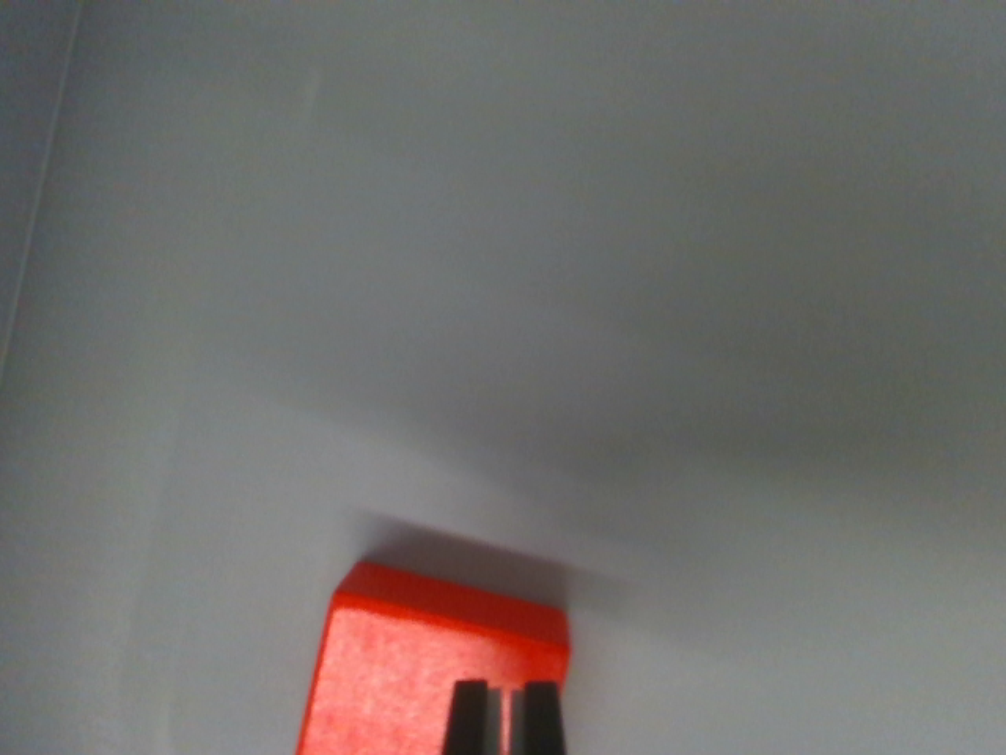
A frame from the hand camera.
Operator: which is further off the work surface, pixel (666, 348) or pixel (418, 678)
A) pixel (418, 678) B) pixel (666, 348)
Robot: A)
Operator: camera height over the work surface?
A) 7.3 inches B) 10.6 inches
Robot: A)
